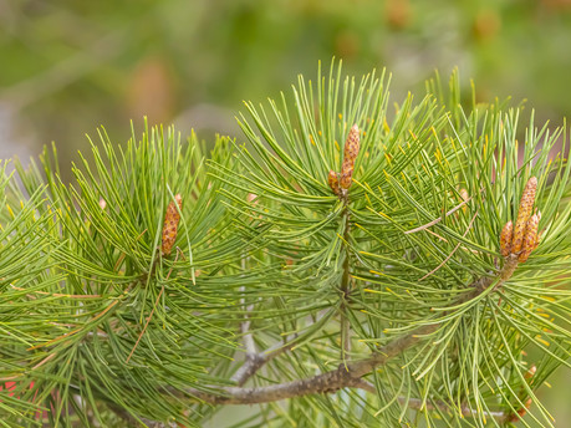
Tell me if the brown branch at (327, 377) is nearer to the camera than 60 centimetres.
Yes

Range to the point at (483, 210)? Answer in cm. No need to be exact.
Roughly 36 centimetres

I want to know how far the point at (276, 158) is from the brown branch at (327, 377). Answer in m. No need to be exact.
Roughly 0.07 metres

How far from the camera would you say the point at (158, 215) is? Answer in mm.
Roughly 377 millimetres

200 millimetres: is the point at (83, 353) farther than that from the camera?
Yes

